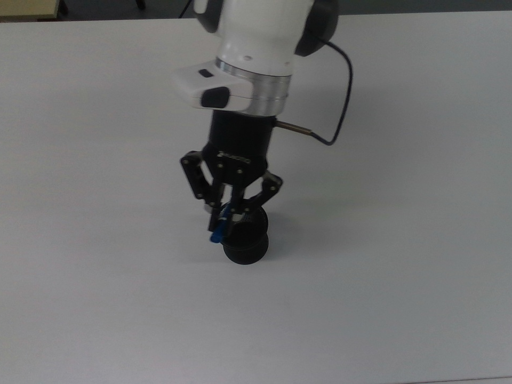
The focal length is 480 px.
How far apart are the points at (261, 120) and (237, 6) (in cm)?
12.6
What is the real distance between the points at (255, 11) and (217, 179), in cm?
20.9
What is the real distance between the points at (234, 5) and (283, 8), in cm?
5.2
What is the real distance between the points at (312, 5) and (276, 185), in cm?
22.4
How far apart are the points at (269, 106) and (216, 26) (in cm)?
11.2
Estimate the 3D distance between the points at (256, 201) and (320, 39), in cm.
22.2
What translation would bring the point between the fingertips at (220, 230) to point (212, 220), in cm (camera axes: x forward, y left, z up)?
-1.7, 0.7, 1.5
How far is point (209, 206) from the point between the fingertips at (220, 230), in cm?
4.0
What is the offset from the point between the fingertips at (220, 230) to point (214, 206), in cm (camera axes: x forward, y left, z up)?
-2.7, 0.2, 3.3
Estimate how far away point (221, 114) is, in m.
0.54
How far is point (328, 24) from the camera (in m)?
0.60
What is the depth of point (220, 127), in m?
0.54
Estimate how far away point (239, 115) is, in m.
0.55
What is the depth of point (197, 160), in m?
0.60
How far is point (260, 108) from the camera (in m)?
0.52
